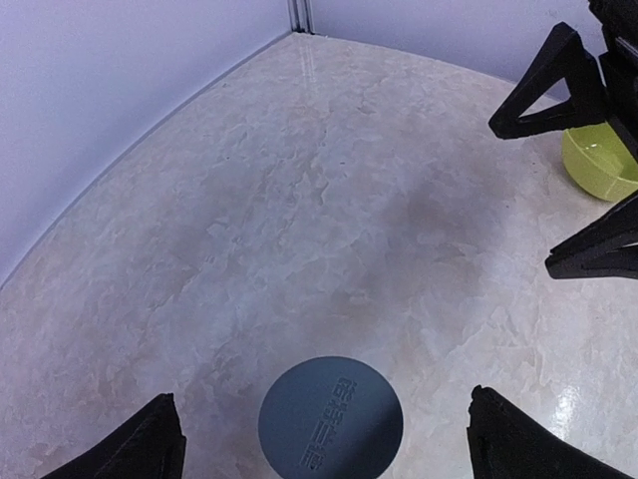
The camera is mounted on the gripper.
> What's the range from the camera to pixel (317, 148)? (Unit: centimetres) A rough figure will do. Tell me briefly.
The camera is separated from pixel (317, 148) by 36 cm.
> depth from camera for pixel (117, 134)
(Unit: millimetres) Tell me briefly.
Pixel (117, 134) lies at roughly 407 mm from the camera.
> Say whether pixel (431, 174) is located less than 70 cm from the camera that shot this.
yes
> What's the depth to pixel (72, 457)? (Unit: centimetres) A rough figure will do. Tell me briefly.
The depth of pixel (72, 457) is 19 cm.
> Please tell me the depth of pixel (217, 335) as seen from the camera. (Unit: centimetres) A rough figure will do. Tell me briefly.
Pixel (217, 335) is at a depth of 25 cm.
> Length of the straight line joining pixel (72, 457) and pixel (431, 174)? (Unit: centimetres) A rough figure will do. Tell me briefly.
From pixel (72, 457) to pixel (431, 174) it is 40 cm.
